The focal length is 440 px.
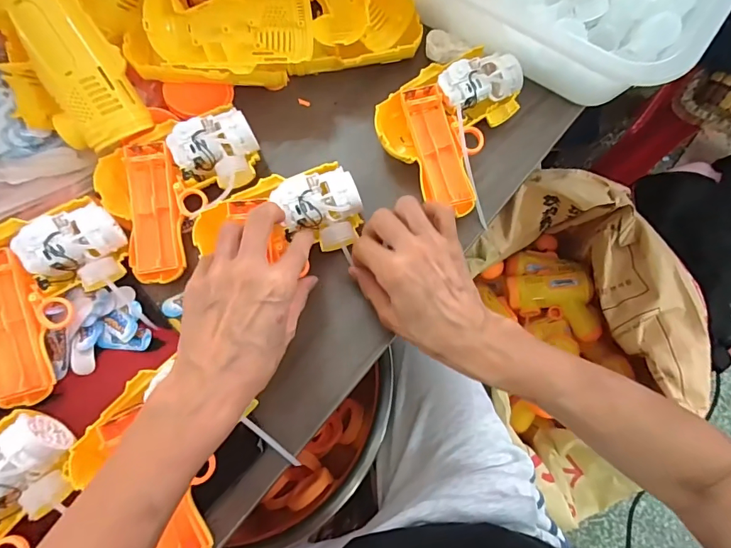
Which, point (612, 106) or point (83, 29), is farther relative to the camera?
point (612, 106)

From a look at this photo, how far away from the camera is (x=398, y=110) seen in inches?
16.03

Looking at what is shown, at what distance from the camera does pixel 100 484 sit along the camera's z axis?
0.783 ft

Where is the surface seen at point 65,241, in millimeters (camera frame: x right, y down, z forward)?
(-230, -26, 361)

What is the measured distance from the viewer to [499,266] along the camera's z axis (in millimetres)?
756

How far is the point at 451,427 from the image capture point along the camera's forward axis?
48.7cm

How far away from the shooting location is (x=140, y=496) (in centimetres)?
23.9

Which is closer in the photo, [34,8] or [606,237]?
[34,8]

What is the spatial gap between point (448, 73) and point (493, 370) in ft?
0.84

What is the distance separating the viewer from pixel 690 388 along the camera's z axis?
20.61 inches

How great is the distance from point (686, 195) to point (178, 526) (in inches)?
27.98

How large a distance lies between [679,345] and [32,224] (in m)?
0.69

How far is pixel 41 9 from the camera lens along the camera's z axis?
0.35 m

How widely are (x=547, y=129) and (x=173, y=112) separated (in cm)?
34.2

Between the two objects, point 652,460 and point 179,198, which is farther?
point 179,198

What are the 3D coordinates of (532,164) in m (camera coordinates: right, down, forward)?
(0.157, -0.102, 0.402)

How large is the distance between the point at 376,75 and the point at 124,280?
0.972 feet

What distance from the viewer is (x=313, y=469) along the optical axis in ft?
1.81

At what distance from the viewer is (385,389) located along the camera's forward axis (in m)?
0.52

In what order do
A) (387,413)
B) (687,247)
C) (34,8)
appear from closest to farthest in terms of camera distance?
(34,8) < (387,413) < (687,247)

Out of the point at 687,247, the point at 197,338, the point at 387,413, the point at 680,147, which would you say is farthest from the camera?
the point at 680,147

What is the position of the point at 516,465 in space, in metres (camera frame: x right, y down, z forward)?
(0.169, 0.213, 0.478)

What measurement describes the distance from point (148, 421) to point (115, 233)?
0.18 metres
